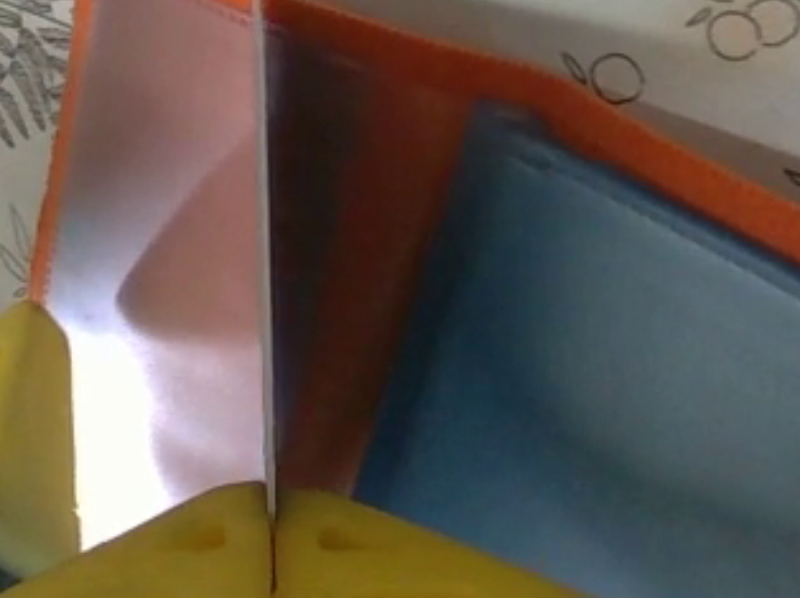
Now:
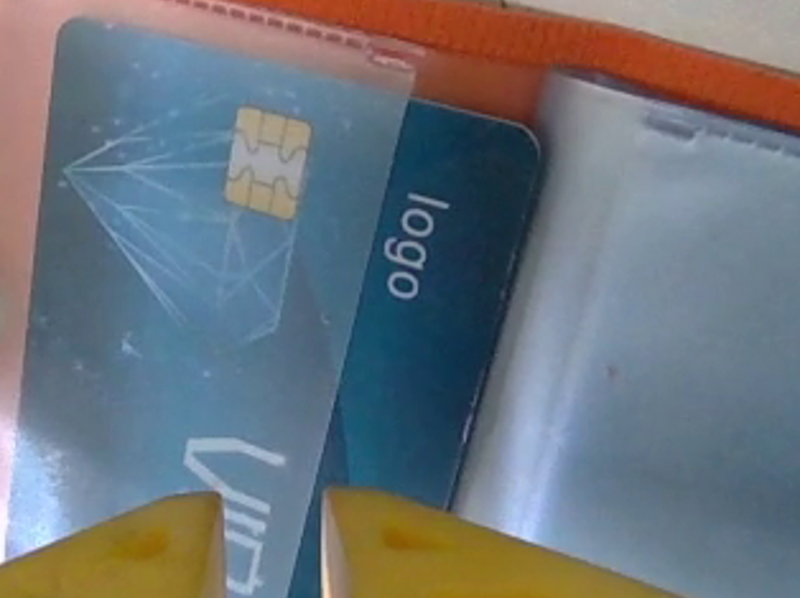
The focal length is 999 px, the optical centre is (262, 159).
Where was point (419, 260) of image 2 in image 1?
moved
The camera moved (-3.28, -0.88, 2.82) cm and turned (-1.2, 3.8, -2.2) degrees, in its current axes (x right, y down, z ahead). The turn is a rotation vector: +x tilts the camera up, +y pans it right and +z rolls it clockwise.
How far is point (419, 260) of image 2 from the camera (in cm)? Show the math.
Same point in image 1: it moved, so can't triangulate
Depth by eye ≈ 10.9 cm
